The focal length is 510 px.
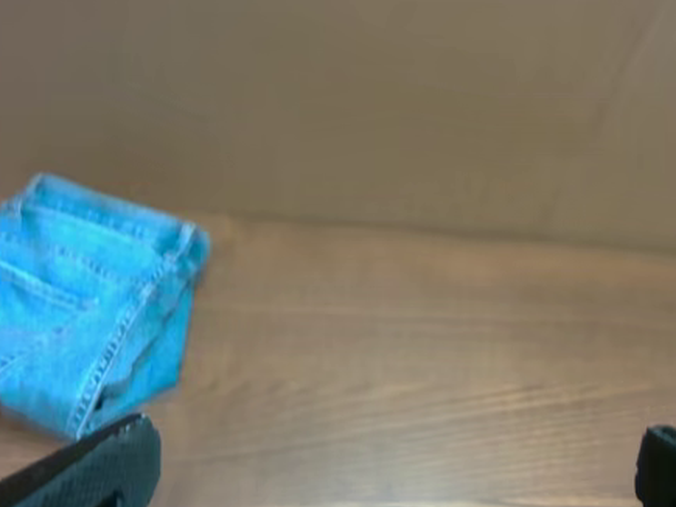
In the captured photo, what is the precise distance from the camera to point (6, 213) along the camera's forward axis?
0.530 m

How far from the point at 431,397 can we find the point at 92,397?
0.970 feet

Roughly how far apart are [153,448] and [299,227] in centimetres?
58.1

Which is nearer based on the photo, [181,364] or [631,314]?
[181,364]

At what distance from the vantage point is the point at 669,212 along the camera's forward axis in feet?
2.300

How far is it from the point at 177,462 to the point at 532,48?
0.531 meters

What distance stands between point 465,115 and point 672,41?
245 mm

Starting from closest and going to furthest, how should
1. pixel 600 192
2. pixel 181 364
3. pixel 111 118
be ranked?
pixel 181 364 < pixel 111 118 < pixel 600 192

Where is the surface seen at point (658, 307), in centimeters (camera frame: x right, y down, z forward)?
(43.8, 7.3, 63.9)

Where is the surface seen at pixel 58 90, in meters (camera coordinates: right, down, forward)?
(-0.282, -0.165, 0.553)

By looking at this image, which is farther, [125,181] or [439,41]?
[125,181]

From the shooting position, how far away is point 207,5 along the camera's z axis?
49.6 centimetres

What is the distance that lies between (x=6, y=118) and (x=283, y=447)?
1.472 ft

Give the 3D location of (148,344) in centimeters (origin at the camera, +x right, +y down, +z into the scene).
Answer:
(-16.6, 8.1, 46.9)

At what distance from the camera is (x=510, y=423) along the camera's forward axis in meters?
0.481

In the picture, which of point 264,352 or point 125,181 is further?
point 125,181

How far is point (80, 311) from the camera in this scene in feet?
1.535

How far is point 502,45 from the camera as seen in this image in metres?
0.527

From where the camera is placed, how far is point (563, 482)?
0.437 metres

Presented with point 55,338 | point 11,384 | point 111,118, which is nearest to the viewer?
point 11,384

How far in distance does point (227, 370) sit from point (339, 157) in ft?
0.919

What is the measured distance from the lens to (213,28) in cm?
51.1

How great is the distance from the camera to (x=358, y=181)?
2.112 ft
